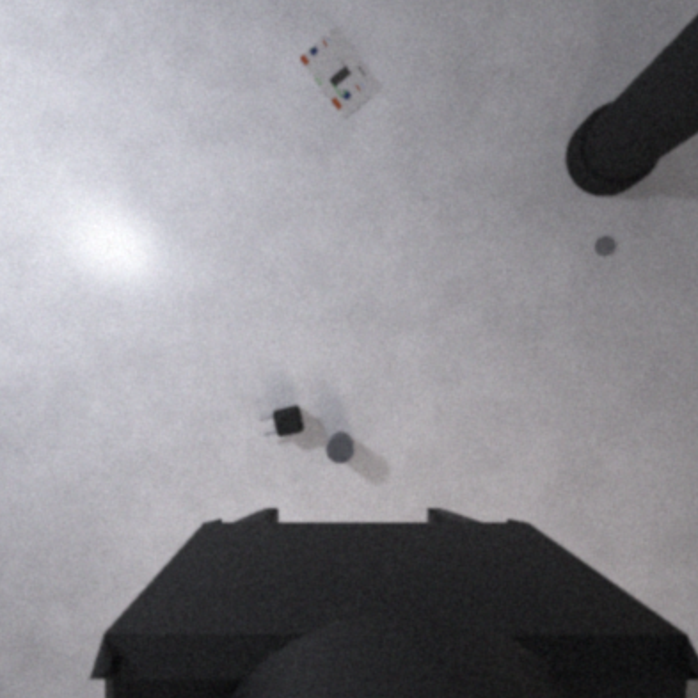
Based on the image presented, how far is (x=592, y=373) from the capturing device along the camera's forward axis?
0.424 meters

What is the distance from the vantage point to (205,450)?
16.18 inches

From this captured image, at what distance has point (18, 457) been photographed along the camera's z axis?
0.409 m

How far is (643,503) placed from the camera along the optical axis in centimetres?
40.7

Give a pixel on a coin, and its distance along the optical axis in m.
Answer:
[604, 245], 0.438 m

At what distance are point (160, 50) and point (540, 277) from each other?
1.693ft

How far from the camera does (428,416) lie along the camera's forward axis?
41.7 cm

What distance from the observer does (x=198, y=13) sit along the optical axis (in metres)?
0.468

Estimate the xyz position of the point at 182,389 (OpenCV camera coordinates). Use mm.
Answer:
(-209, 64, 419)

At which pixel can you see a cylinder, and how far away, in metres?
(340, 448), 0.382 metres

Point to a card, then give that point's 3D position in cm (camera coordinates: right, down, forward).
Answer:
(340, 73), at (-1.4, -29.5, 46.0)

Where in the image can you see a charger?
[286, 421]

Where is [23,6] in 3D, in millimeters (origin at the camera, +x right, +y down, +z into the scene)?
(-389, -388, 470)

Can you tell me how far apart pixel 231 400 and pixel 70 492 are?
0.248 m

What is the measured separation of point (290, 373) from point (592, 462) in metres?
0.374

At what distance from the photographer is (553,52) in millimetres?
463

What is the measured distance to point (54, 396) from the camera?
41.8cm
